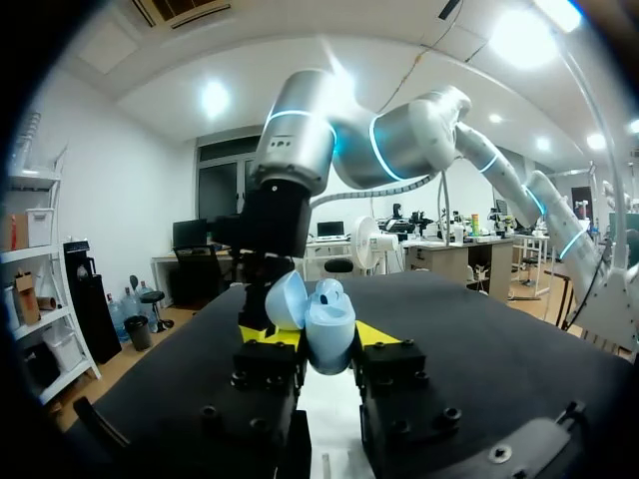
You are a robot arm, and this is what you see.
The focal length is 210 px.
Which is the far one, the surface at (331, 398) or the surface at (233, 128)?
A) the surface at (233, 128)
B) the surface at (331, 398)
A
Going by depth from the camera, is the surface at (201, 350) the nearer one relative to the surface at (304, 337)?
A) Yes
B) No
B
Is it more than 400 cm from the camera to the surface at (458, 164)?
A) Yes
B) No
B
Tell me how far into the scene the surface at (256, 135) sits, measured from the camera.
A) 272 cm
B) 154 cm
A
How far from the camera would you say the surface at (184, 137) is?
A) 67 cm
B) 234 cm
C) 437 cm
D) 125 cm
B
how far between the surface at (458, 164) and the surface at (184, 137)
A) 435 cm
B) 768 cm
A
